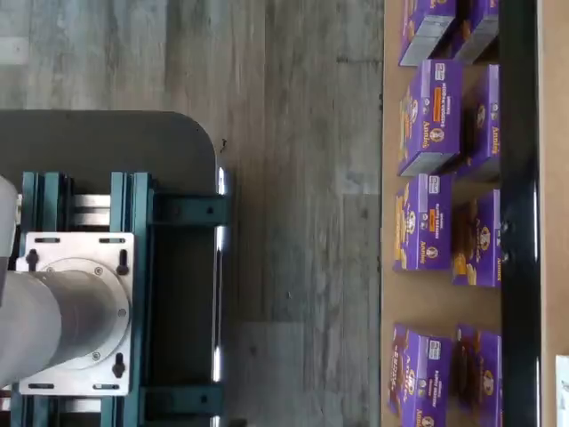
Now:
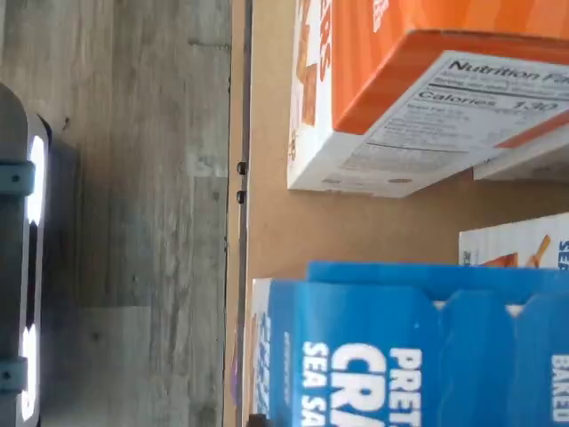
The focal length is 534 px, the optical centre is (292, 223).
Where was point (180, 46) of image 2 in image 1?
[329, 65]
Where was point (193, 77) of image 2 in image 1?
[341, 95]
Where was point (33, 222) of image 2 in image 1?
[218, 250]
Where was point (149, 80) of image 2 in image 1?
[299, 100]
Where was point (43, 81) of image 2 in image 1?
[201, 106]
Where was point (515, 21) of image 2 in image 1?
out of view
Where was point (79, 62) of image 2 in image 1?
[234, 86]
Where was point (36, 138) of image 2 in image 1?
[220, 169]
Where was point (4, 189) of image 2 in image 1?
[200, 221]
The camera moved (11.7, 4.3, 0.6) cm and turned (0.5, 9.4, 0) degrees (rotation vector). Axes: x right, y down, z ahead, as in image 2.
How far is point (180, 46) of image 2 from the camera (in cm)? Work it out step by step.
Same point in image 1: (329, 65)
Lens distortion: small
With the camera's turn undone = (329, 65) rotated by (-0.5, -9.4, 0) degrees = (241, 70)
Parallax in x = 241 - 180 = 61 px
Pixels from centre = 241 - 292 = -51 px
Depth = (focal length · move right - pixels from centre · move ahead) / parallax = (534 · 11.7 - (-51) · 0.6) / 61 = (6247.8 - (-30.6)) / 61 = 6278.4 / 61 = 102.9 cm
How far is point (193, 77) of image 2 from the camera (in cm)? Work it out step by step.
Same point in image 1: (341, 95)
Lens distortion: small
With the camera's turn undone = (341, 95) rotated by (-0.5, -9.4, 0) degrees = (253, 100)
Parallax in x = 253 - 193 = 60 px
Pixels from centre = 253 - 292 = -39 px
Depth = (focal length · move right - pixels from centre · move ahead) / parallax = (534 · 11.7 - (-39) · 0.6) / 60 = (6247.8 - (-23.4)) / 60 = 6271.2 / 60 = 104.5 cm
